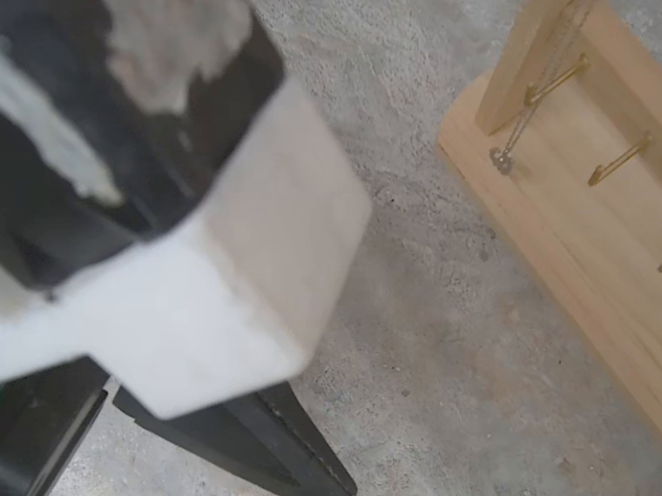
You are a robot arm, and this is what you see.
(1) depth of pixel (32, 328)
Answer in centimetres. Round it. Leave out the unit.
Solution: 7
(2) Identify the one closer to the camera: pixel (506, 327) or pixel (27, 285).
Solution: pixel (27, 285)
(3) Check which of pixel (312, 303) and pixel (541, 446) is farther from the camera.
Solution: pixel (541, 446)
(4) Pixel (94, 325) — depth? Answer in centimetres. Round it. Leave out the unit.
Solution: 7
(5) How far from the camera would you say pixel (92, 347) is? Answer in centimetres. Round it. Leave out the unit.
Solution: 7
